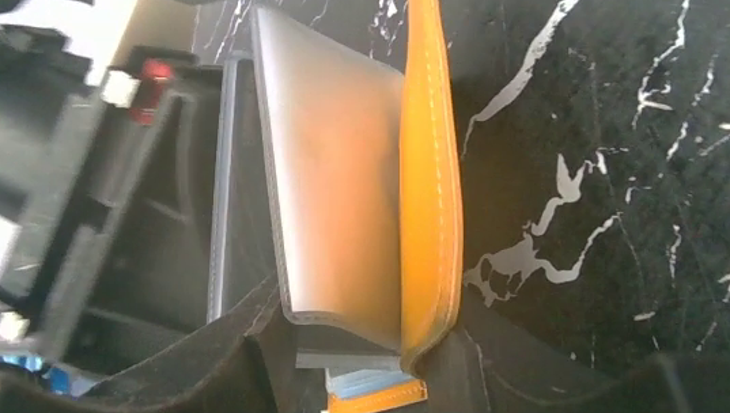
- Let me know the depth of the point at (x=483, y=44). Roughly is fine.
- It's 7 in away.
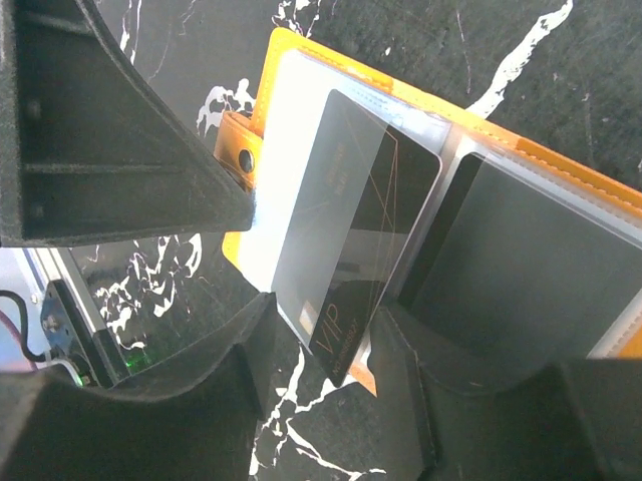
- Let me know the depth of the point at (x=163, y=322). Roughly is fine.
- It's 10 in away.
